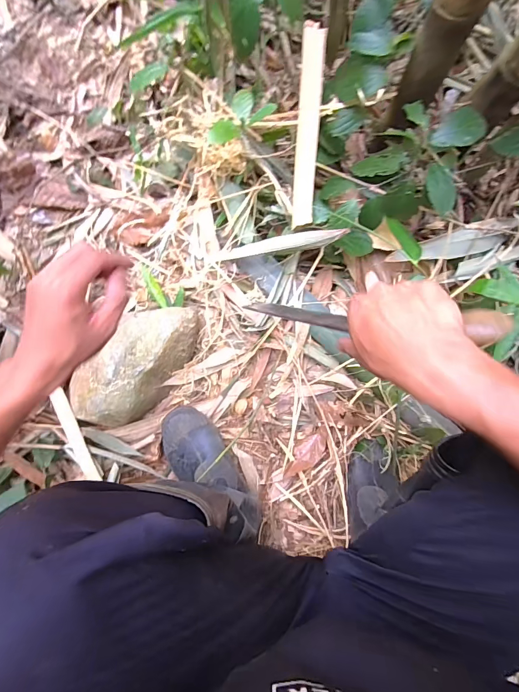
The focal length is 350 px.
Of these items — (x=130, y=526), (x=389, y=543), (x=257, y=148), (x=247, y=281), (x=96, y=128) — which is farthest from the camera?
(x=96, y=128)

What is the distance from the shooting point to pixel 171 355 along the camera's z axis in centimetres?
58.3

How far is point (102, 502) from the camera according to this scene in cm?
27.0

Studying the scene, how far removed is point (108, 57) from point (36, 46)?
0.519ft

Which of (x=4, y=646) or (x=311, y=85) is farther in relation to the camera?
(x=311, y=85)

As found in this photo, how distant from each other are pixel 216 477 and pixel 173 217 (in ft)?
1.51

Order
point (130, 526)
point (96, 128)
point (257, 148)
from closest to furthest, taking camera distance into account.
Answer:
point (130, 526)
point (257, 148)
point (96, 128)

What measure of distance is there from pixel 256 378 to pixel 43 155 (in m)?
0.68

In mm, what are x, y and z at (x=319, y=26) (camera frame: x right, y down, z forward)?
(82, -433, 472)

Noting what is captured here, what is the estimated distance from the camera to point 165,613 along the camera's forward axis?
9.77 inches

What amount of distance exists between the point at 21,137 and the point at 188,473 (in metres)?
0.80

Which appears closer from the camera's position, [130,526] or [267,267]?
[130,526]

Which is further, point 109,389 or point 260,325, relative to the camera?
point 260,325

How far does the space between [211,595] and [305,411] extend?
0.38 m

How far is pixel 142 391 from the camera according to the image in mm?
561

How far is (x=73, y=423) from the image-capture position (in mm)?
555

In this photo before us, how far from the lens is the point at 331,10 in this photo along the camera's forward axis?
1.442 ft

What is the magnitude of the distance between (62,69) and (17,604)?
1052 mm

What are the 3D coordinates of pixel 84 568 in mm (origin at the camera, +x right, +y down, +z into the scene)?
(-106, 136, 212)

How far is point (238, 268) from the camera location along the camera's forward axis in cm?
68.4

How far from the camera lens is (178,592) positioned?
261 millimetres

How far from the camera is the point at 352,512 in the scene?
601mm

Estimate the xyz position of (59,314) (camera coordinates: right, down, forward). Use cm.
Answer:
(-17.0, -2.7, 29.8)
